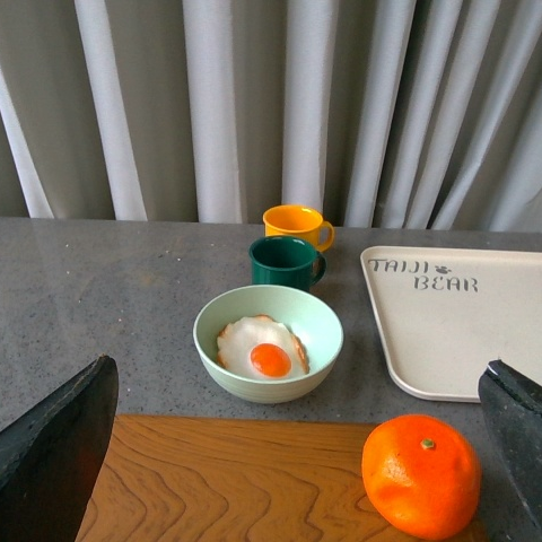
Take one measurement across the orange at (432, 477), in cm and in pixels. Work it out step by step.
Real size ≈ 7.0 cm
Opposite edges: (361, 470), (480, 483)
Apparent size = sqrt((480 - 361)^2 + (483 - 470)^2) = 120 px
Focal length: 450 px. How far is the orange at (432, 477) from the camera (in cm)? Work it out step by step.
Distance from the camera = focal length * real size / apparent size = 450 * 7.0 / 120 = 26.2 cm
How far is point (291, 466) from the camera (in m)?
0.322
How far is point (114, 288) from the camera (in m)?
0.537
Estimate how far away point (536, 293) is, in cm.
52.9
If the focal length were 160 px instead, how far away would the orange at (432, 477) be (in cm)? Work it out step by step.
Distance from the camera = focal length * real size / apparent size = 160 * 7.0 / 120 = 9.3 cm
